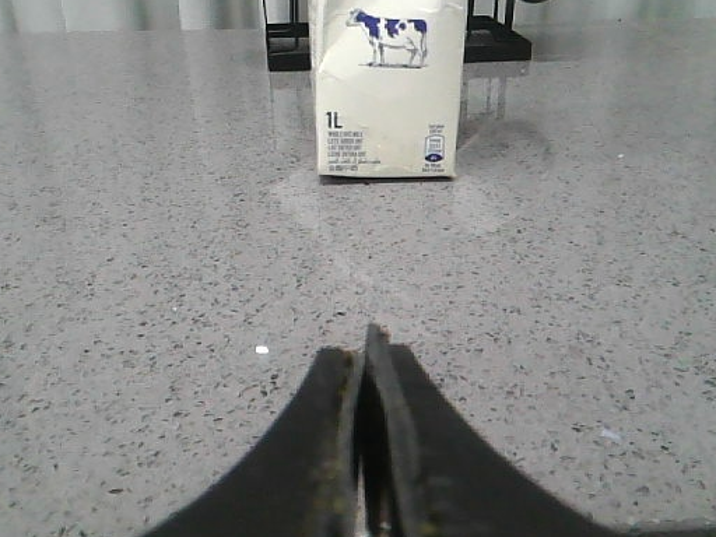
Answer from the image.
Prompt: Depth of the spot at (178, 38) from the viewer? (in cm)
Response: 68.0 centimetres

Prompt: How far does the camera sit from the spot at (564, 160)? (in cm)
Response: 38.7 centimetres

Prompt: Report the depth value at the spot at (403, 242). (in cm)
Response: 30.4 centimetres

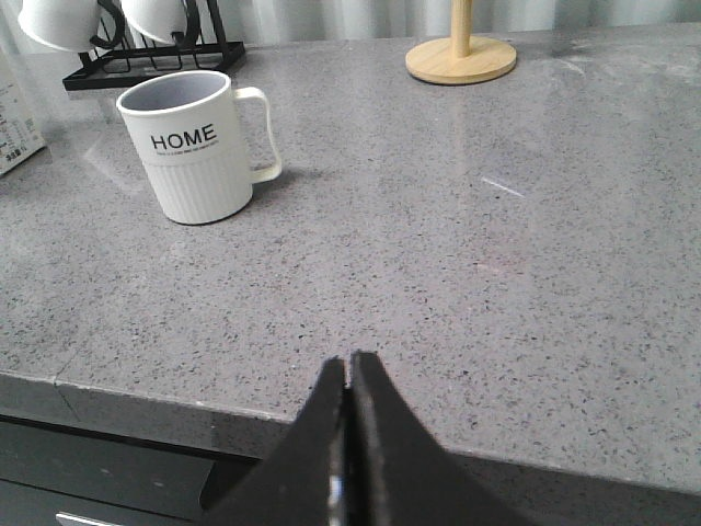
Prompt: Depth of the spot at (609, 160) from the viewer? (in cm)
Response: 43.4 centimetres

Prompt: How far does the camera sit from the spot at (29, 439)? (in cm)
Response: 38.3 centimetres

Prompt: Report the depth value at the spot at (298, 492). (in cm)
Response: 6.7 centimetres

